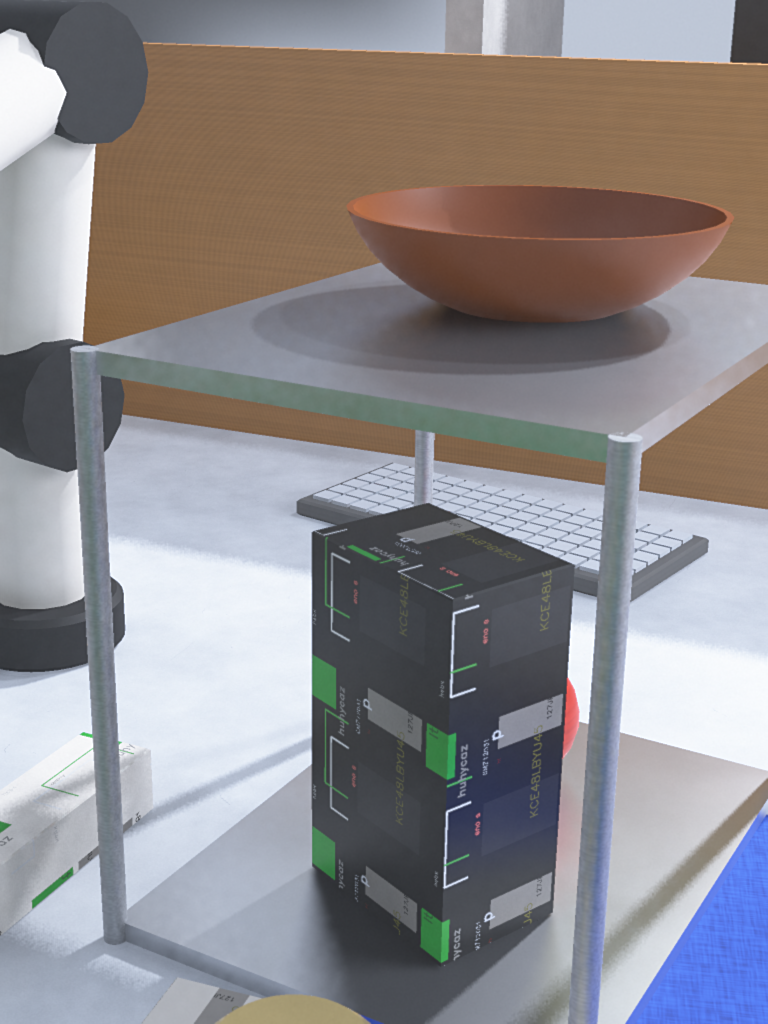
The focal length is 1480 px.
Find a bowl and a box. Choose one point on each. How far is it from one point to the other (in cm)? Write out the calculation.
Bowl: at (538, 264), depth ≈ 58.5 cm
Box: at (438, 724), depth ≈ 60.0 cm
Offset across the image ≈ 18.8 cm
Depth offset = 60.0 - 58.5 = 1.5 cm
Total distance = √(offset across the image² + depth offset²) = √(18.8² + 1.5²) = 18.9 cm
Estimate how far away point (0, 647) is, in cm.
91.5
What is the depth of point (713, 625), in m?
1.007
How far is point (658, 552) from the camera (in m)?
1.089
